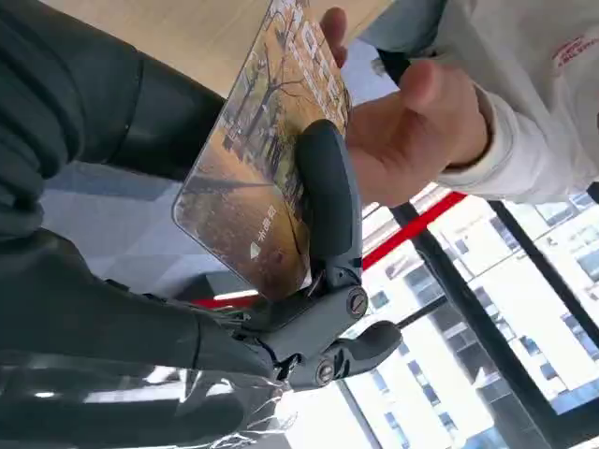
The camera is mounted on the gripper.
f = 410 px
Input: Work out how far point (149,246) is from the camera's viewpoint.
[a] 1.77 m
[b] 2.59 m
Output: [b]
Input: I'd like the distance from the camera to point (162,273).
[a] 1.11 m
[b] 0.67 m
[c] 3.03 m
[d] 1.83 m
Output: [c]
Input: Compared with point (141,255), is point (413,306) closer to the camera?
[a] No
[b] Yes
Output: [a]
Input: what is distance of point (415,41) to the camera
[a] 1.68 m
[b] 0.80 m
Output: [b]
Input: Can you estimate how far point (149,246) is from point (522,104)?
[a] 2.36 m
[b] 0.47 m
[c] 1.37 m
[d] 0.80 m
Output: [a]
